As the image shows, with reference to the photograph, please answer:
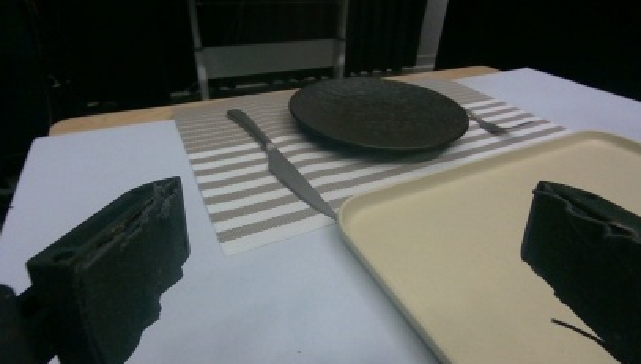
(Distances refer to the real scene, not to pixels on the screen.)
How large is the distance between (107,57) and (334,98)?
146.1 cm

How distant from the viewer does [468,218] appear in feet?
0.89

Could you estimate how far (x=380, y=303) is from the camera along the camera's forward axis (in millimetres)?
207

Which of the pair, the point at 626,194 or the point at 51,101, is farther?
the point at 51,101

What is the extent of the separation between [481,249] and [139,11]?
1.63 meters

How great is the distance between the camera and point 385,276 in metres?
0.20

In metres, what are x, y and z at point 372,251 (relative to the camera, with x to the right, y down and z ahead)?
(0.036, 0.048, 0.235)

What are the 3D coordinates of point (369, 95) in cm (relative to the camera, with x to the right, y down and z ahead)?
(6.6, -11.8, 46.5)

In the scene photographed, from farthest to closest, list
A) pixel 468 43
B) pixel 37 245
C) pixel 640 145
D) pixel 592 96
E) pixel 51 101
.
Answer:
1. pixel 468 43
2. pixel 51 101
3. pixel 592 96
4. pixel 640 145
5. pixel 37 245

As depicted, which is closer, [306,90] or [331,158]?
[331,158]

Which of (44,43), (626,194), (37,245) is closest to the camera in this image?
(37,245)

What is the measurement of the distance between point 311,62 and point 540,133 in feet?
5.29

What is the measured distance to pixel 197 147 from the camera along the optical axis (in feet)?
1.16

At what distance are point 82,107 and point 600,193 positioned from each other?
1.92 metres

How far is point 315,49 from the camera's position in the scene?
72.70 inches

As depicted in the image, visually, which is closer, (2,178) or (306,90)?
(306,90)

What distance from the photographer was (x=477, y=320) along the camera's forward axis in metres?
0.20

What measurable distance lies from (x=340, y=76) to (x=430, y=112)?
5.161 ft

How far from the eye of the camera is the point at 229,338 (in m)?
0.18

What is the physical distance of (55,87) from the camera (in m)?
1.34

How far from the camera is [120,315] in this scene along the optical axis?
0.07 metres

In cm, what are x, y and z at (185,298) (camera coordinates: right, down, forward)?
(-8.0, 6.9, 20.3)

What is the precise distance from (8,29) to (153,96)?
0.58m
